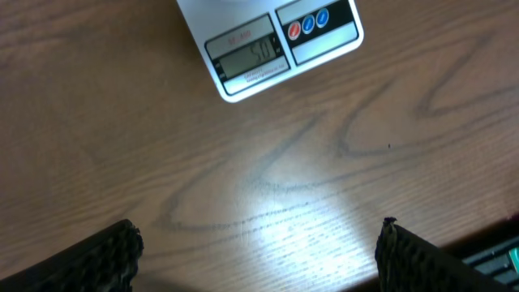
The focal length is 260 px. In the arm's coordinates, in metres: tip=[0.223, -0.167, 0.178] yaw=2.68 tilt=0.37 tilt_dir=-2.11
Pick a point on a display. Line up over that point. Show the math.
Display: pixel (256, 53)
Where the gripper would land: (255, 162)
Offset right in the picture ~ 0.001 m
Offset up in the picture ~ 0.109 m
Picture right, in the arm's axes = (cos(yaw), sin(yaw)) = (cos(2.68), sin(2.68)) = (-0.895, 0.445)
Picture up, in the arm's axes = (-sin(yaw), cos(yaw)) = (-0.445, -0.895)
Move = offset right * picture right + offset up * picture up = 0.001 * (-0.895, 0.445) + 0.109 * (-0.445, -0.895) = (-0.049, -0.097) m
New position = tip + move = (0.223, -0.167) + (-0.049, -0.097) = (0.174, -0.264) m
Length of the move = sqrt((-0.049)**2 + (-0.097)**2) = 0.109 m
Lined up before moving (within 0.02 m)? 0.109 >= 0.02, so no
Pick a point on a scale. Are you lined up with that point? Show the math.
Scale: pixel (265, 40)
Where the gripper would land: (255, 162)
Offset right in the picture ~ 0.008 m
Offset up in the picture ~ 0.120 m
Picture right, in the arm's axes = (cos(yaw), sin(yaw)) = (cos(2.68), sin(2.68)) = (-0.895, 0.445)
Picture up, in the arm's axes = (-sin(yaw), cos(yaw)) = (-0.445, -0.895)
Move = offset right * picture right + offset up * picture up = 0.008 * (-0.895, 0.445) + 0.120 * (-0.445, -0.895) = (-0.061, -0.104) m
New position = tip + move = (0.223, -0.167) + (-0.061, -0.104) = (0.162, -0.271) m
Length of the move = sqrt((-0.061)**2 + (-0.104)**2) = 0.121 m
Lined up (within 0.02 m)? 0.121 >= 0.02, so no
